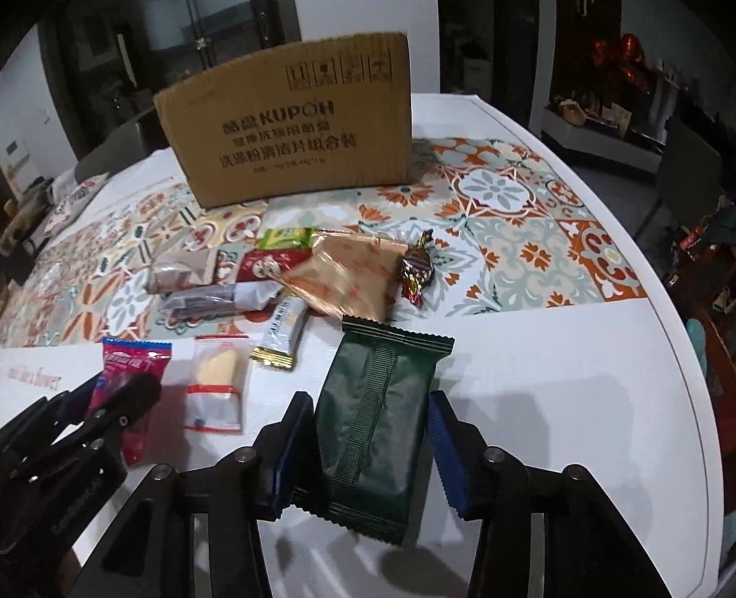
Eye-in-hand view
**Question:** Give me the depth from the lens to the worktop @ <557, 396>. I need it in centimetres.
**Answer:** 13.9cm

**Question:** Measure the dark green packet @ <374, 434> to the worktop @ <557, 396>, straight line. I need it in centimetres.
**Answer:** 11.3cm

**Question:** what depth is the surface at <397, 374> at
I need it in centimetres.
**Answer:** 11.9cm

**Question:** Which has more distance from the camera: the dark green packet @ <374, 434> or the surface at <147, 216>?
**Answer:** the surface at <147, 216>

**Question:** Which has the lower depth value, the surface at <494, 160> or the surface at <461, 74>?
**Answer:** the surface at <494, 160>

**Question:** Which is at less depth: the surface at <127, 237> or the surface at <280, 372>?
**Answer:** the surface at <280, 372>

